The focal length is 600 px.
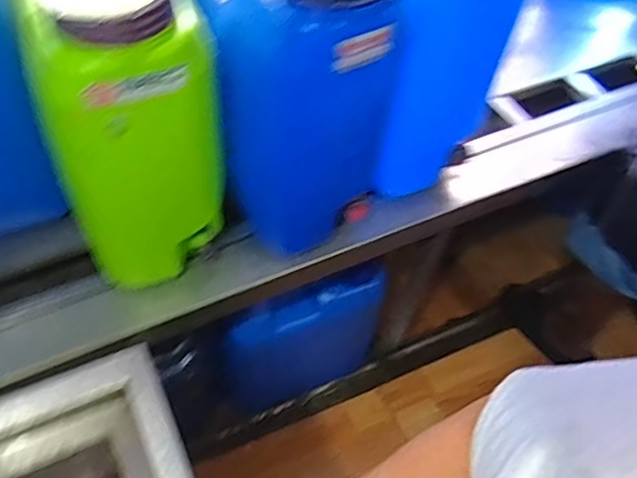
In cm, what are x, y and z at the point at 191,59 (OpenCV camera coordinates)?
(-12.4, -17.3, 56.3)

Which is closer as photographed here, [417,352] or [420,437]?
[420,437]

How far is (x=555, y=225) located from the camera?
75.49 inches

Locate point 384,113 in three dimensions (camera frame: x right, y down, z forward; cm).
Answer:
(7.9, -15.6, 75.2)

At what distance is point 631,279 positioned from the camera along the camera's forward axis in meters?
1.213

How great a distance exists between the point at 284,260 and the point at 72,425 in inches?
17.85

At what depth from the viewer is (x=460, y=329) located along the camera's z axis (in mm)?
1692

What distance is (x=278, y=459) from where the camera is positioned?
1.395 meters

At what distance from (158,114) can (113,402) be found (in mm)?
276

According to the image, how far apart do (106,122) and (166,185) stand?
13.0 centimetres

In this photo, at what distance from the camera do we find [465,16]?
71.3cm

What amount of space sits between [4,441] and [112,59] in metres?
0.344

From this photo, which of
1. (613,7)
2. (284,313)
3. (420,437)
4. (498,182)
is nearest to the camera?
(420,437)

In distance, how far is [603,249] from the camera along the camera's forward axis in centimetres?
122.2

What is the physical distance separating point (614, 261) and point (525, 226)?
2.219ft

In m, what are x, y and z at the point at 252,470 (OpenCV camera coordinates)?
(-0.155, 0.532, 1.363)

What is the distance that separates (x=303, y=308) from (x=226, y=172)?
0.478 m

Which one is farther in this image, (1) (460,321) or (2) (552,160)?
(1) (460,321)

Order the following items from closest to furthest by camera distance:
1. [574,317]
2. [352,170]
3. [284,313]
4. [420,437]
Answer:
[420,437], [352,170], [284,313], [574,317]

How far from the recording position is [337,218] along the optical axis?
87.5 cm

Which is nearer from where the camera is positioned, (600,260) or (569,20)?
(600,260)

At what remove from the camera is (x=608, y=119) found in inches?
44.99

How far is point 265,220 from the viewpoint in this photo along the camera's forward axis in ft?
2.735
